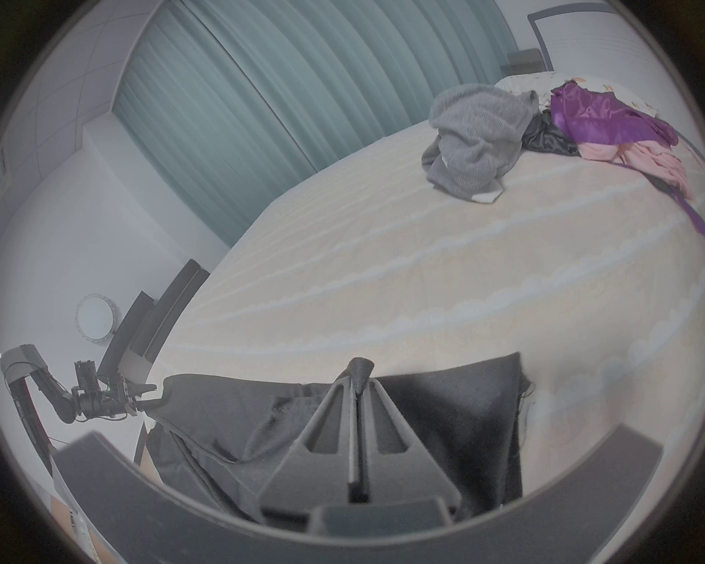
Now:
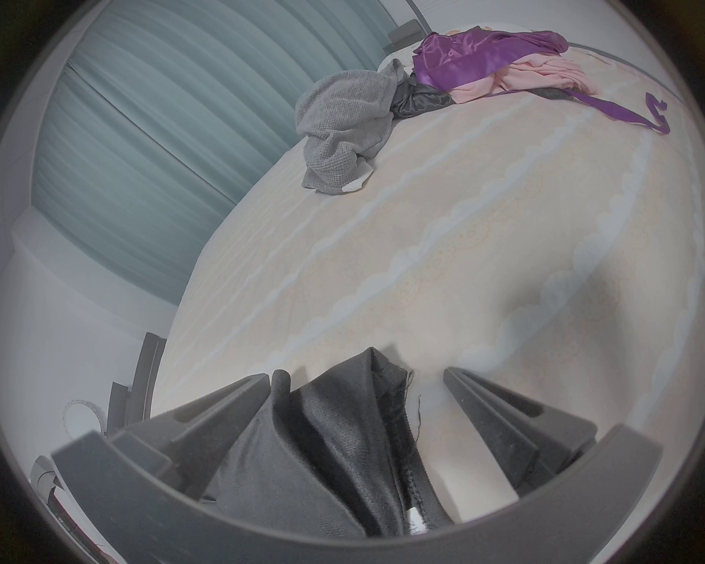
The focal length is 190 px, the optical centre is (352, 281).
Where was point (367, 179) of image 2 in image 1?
[497, 197]
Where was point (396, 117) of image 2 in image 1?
[523, 146]
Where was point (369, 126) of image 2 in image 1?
[503, 146]
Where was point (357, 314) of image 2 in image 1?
[485, 319]
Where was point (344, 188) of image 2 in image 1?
[474, 197]
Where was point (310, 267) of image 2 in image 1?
[431, 258]
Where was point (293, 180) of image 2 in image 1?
[399, 167]
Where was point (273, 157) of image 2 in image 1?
[365, 137]
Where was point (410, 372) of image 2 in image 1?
[530, 384]
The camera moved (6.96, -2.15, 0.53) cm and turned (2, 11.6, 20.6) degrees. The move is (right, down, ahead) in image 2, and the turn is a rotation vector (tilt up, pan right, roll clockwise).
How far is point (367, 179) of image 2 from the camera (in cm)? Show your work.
Same point in image 1: (497, 197)
Lens distortion: too large to triangulate
Depth by eye ≈ 20.5 cm
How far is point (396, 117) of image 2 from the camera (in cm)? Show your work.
Same point in image 1: (523, 146)
Lens distortion: too large to triangulate
Depth by eye ≈ 25.6 cm
